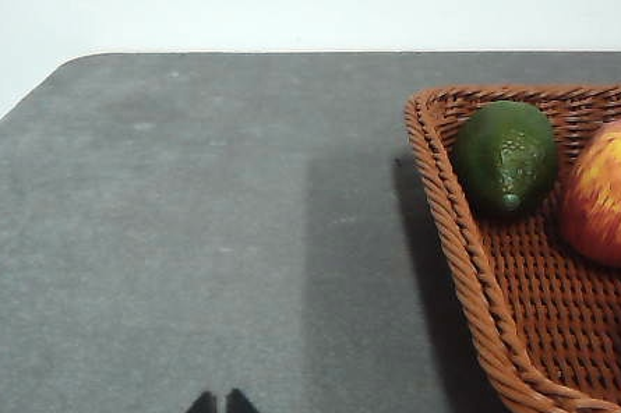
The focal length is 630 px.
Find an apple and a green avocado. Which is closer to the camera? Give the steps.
Apple: pixel (617, 191), depth ~ 29.5 cm
Green avocado: pixel (505, 154), depth ~ 34.4 cm
Comparison: 29.5 < 34.4
Answer: apple
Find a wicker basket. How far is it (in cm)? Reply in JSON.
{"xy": [491, 300], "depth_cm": 23.4}
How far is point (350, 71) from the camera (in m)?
0.642
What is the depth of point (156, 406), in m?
0.275
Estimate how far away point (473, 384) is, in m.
0.279
